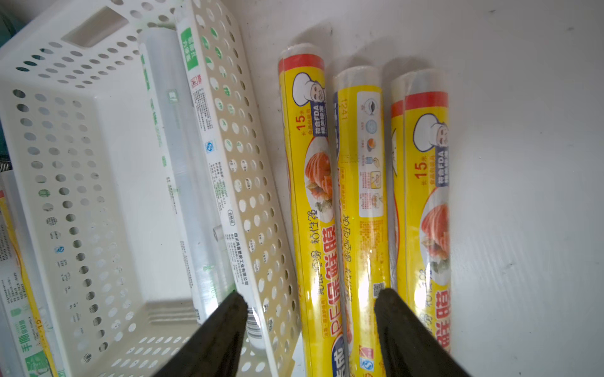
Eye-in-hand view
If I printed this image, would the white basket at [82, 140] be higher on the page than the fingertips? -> Yes.
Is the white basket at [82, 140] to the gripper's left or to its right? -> I'd say left.
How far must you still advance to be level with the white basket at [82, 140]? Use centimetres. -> 20.4 cm from the fingertips.
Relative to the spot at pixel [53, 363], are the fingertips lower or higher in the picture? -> In the picture, the fingertips appear higher than the spot at pixel [53, 363].
